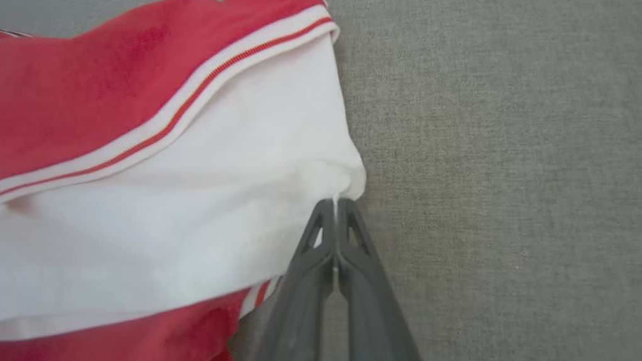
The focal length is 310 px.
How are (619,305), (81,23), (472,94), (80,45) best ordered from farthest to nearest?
1. (81,23)
2. (80,45)
3. (472,94)
4. (619,305)

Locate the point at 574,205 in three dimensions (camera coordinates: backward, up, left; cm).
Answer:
(-10.7, -0.9, -9.5)

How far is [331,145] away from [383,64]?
0.164ft

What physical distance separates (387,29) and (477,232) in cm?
10.5

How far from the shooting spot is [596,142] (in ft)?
0.365

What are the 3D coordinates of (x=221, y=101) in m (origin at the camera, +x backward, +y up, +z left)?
(-0.138, 0.035, 0.043)

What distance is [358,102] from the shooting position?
13.8 centimetres

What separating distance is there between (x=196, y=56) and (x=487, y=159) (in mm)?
131

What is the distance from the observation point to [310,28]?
0.132 meters

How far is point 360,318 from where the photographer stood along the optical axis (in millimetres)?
65

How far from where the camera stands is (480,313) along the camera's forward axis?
0.345 feet

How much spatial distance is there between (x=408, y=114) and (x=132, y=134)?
122 mm

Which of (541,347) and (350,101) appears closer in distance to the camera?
(541,347)

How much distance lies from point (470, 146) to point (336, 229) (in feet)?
0.232

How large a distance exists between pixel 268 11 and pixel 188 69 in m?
0.044

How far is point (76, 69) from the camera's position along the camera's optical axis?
0.148 metres

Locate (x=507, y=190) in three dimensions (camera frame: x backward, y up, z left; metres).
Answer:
(-0.113, -0.004, -0.072)

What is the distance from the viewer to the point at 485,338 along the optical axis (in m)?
0.103

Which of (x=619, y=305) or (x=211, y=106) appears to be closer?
(x=619, y=305)

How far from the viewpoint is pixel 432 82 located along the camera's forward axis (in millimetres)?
133

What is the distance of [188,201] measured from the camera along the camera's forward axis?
0.421 ft

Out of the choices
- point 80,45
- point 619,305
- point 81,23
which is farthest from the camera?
point 81,23

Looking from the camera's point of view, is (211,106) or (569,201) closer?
(569,201)
